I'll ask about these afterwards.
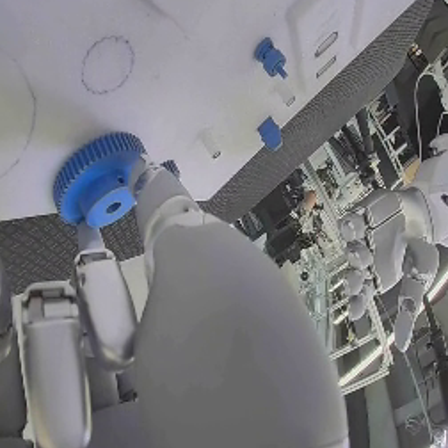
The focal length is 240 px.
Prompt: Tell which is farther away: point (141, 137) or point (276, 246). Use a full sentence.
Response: Of the two, point (141, 137) and point (276, 246), the farther is point (276, 246).

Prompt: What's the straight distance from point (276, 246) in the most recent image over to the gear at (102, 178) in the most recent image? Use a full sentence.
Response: The real-world distance between point (276, 246) in the most recent image and the gear at (102, 178) in the most recent image is approximately 84.1 inches.

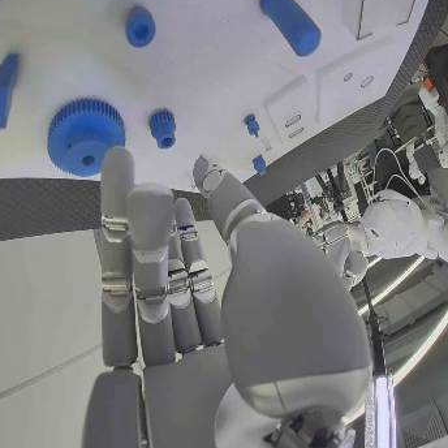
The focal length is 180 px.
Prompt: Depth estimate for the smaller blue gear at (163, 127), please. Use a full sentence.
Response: In camera coordinates, the smaller blue gear at (163, 127) has a depth of 5.3 inches.

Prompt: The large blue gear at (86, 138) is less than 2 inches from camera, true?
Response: No.

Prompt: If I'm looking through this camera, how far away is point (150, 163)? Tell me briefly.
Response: The camera depth at point (150, 163) is 7.5 inches.

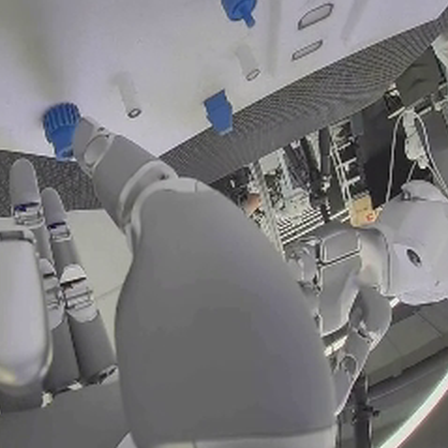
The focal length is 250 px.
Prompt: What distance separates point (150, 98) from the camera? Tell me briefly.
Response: The distance from the camera to point (150, 98) is 6.3 inches.

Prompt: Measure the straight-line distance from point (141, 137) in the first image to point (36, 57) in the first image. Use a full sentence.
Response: The real-world distance between point (141, 137) in the first image and point (36, 57) in the first image is approximately 3.2 inches.

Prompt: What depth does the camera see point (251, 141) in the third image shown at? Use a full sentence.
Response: The estimated depth of point (251, 141) in the third image shown from the camera is 17.7 inches.

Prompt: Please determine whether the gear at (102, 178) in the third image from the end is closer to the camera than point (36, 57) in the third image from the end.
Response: No.

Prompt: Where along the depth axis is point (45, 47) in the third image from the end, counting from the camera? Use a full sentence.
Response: Point (45, 47) in the third image from the end sits 2.3 inches from the camera.

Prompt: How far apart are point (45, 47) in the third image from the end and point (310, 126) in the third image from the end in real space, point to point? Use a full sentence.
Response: The direct distance between point (45, 47) in the third image from the end and point (310, 126) in the third image from the end works out to 16.8 inches.

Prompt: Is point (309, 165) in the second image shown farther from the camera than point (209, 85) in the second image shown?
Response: Yes.

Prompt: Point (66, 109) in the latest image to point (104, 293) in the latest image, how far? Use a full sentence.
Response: Point (66, 109) in the latest image and point (104, 293) in the latest image are 53.4 inches apart.

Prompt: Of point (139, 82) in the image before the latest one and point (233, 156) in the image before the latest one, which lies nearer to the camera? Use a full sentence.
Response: Point (139, 82) in the image before the latest one and point (233, 156) in the image before the latest one differ in depth, and the closer of them is point (139, 82) in the image before the latest one.

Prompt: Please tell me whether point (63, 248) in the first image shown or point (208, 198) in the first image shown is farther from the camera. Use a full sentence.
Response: For point (63, 248) in the first image shown versus point (208, 198) in the first image shown, the deeper object is point (208, 198) in the first image shown.

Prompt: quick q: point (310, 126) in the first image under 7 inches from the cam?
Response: No.

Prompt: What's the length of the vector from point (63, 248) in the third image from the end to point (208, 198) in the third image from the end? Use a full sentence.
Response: Measured point to point, point (63, 248) in the third image from the end and point (208, 198) in the third image from the end are 8.6 inches apart.

